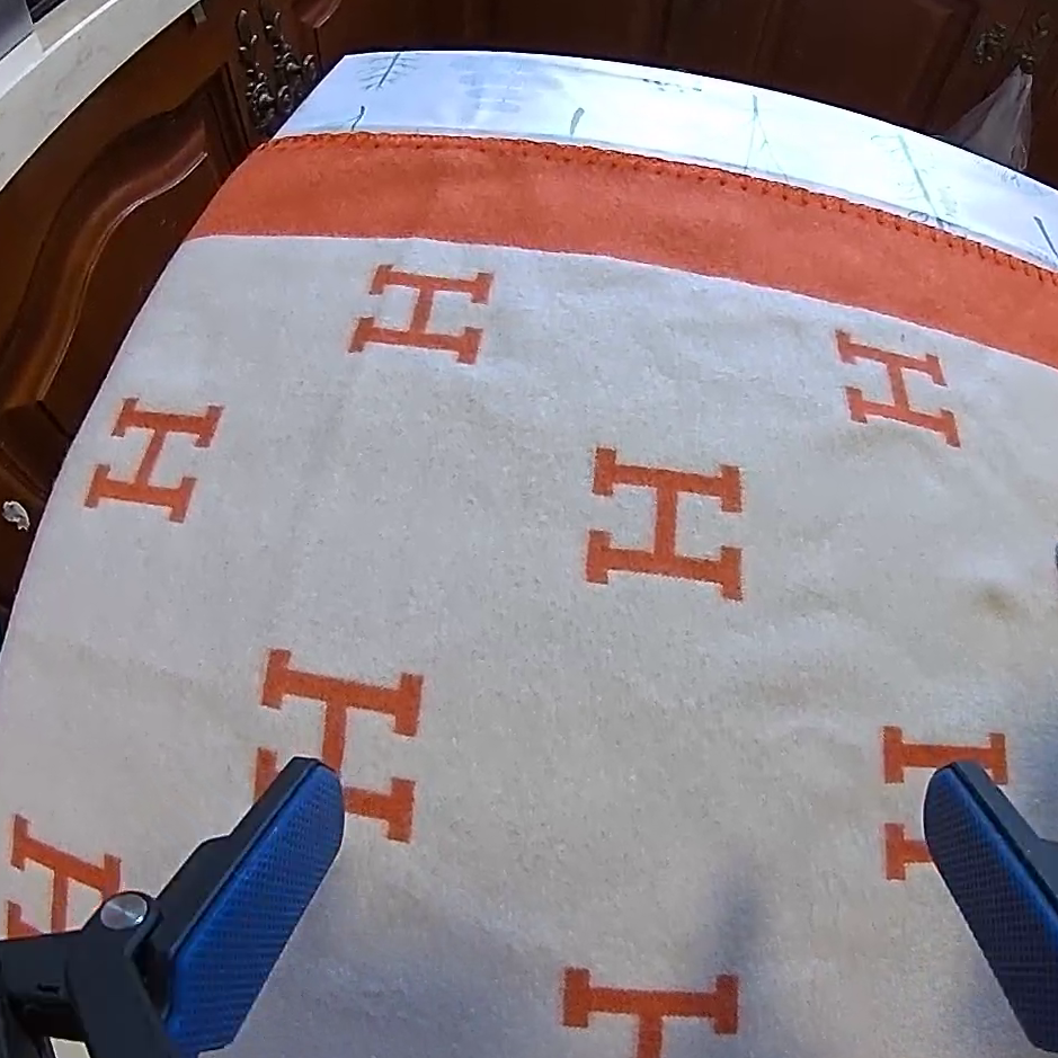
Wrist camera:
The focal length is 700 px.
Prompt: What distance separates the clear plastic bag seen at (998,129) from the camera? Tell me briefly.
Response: Looks like 66.8 centimetres.

